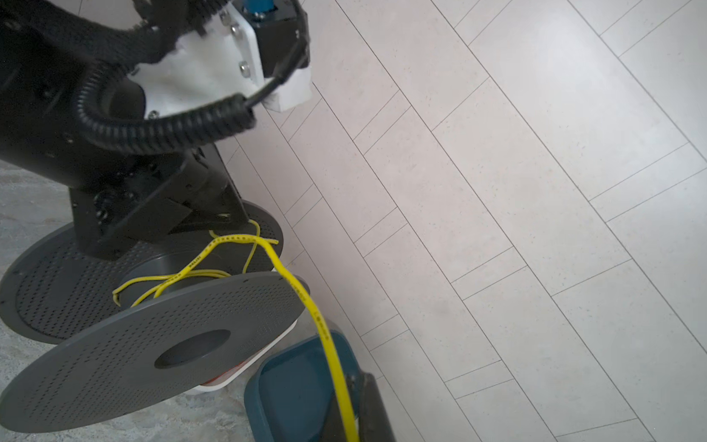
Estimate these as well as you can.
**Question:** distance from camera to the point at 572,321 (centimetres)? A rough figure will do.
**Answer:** Roughly 47 centimetres.

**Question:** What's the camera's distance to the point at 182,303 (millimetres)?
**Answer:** Depth: 167 millimetres.

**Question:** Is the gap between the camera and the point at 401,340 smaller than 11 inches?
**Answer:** No

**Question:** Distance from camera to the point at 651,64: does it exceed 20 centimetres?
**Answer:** Yes

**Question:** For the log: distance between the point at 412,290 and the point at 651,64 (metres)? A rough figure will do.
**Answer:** 0.48 metres or so.

